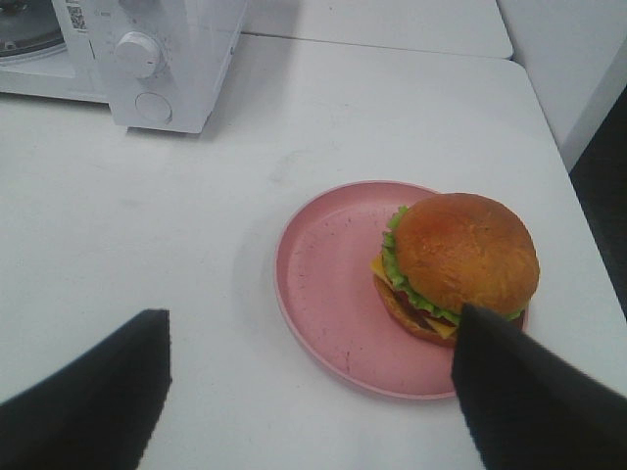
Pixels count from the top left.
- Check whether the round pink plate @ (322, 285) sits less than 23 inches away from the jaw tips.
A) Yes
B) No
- A
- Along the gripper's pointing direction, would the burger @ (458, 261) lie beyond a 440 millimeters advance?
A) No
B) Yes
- A
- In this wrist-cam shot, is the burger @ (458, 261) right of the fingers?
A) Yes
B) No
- A
